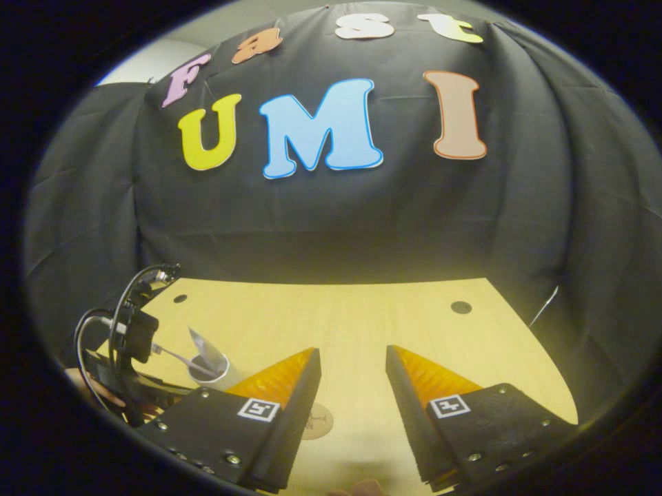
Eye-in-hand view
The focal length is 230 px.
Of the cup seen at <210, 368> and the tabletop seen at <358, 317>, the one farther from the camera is the tabletop.
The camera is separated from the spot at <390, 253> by 57.6 cm.
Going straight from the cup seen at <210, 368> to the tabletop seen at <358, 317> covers 32.6 cm.
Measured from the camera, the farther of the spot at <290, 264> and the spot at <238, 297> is the spot at <290, 264>.
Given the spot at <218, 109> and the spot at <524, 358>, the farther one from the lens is the spot at <218, 109>.
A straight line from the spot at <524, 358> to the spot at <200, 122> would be 116.9 cm long.
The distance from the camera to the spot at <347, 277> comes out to 63.7 cm.
